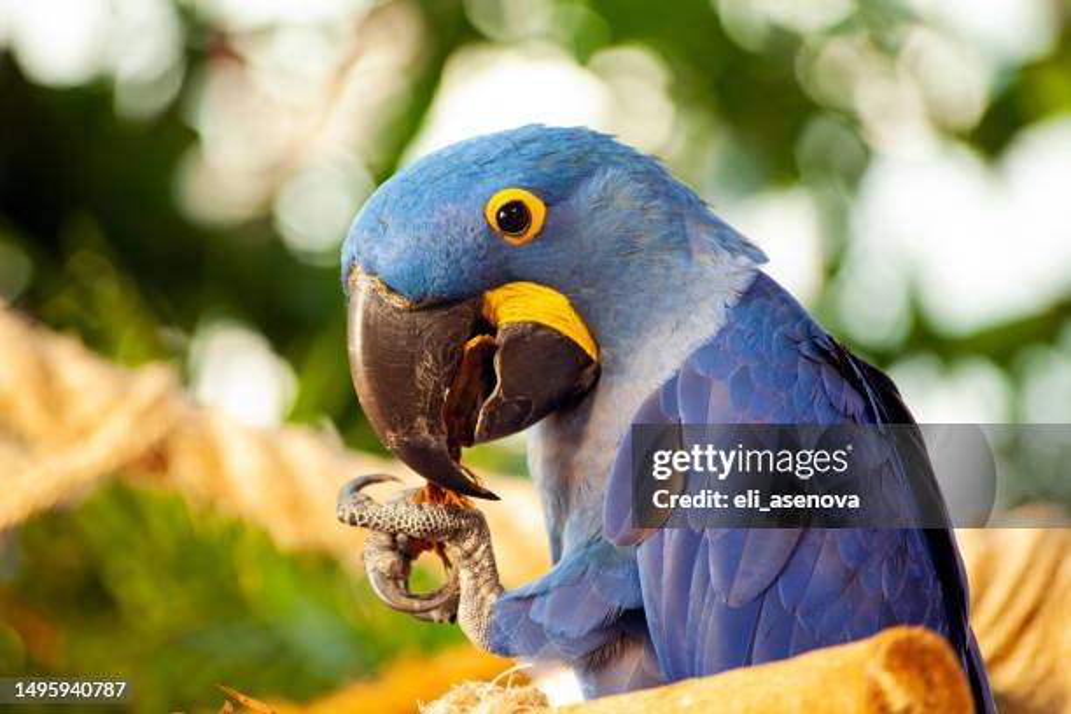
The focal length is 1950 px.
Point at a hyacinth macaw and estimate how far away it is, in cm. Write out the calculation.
Position in the image: (581, 368)
Edges: (382, 189), (980, 704)
Span in pixels = sqrt((980 - 382)^2 + (704 - 189)^2) = 789 px
Physical span: about 27.5 cm
Distance = focal length * physical span / span in pixels = 1950 * 27.5 / 789 = 68.0 cm
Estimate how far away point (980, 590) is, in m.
0.80
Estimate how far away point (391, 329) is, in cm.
66.7
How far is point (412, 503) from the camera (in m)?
0.71
